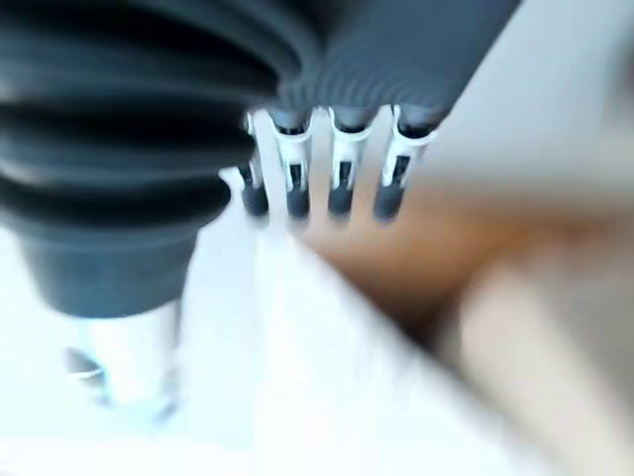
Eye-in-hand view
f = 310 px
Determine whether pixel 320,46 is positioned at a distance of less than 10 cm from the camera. yes
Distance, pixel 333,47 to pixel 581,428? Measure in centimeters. 31.1 cm
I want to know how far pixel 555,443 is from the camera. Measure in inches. 9.1 in
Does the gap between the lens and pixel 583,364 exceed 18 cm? yes
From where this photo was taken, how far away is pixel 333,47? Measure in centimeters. 6.6 cm
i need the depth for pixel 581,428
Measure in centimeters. 22.9 cm
